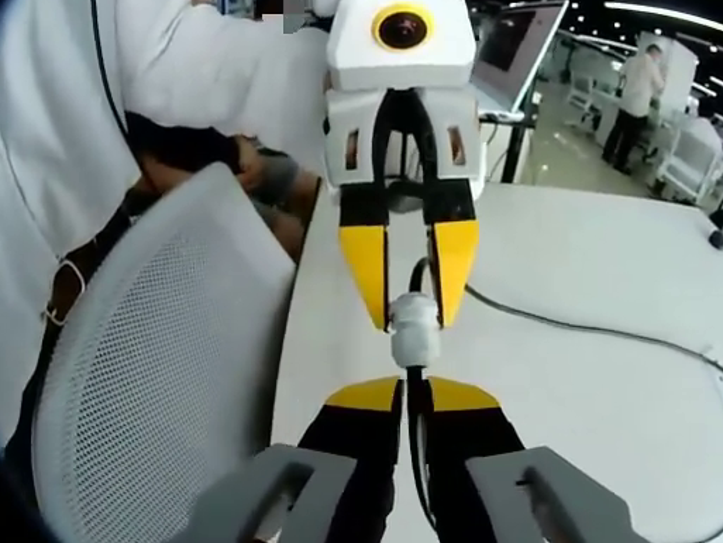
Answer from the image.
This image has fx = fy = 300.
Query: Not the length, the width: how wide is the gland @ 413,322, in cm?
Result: 2.2 centimetres
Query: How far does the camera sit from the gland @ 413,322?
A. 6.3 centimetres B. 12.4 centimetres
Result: B
